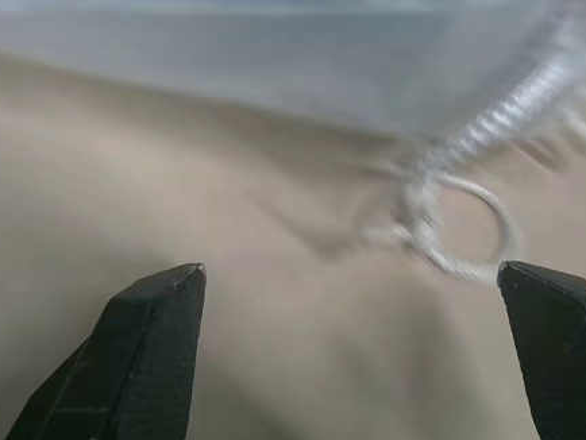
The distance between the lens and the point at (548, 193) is 0.151 m.
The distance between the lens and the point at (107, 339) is 0.068 m.
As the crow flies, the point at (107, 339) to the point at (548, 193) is 0.130 m.
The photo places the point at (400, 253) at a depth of 0.129 m.
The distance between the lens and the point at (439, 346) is 0.114 m.
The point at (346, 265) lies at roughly 0.124 m from the camera.
